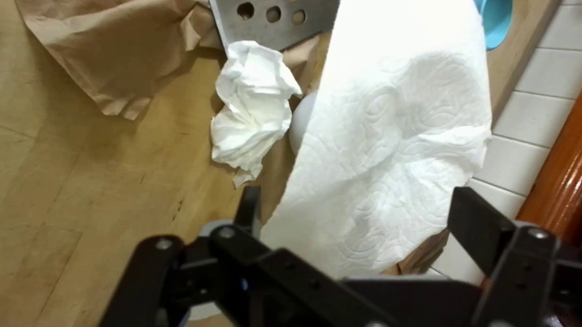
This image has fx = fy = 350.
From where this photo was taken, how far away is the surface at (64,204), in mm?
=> It's 217 mm away.
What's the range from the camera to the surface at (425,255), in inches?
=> Estimated at 20.6 in.
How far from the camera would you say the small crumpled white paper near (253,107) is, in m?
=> The camera is 0.239 m from the small crumpled white paper near (253,107).
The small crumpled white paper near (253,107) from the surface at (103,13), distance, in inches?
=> Just about 3.9 in.
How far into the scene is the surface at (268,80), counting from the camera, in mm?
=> 230 mm.
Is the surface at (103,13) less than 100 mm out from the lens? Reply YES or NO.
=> NO.
